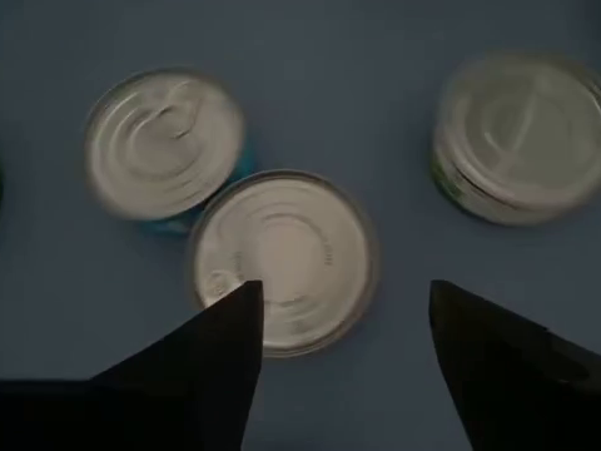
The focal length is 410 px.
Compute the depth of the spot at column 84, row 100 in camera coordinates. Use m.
0.256

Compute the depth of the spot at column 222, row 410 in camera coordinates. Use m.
0.071

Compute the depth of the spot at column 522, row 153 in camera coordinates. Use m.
0.190

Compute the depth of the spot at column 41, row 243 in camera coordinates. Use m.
0.230

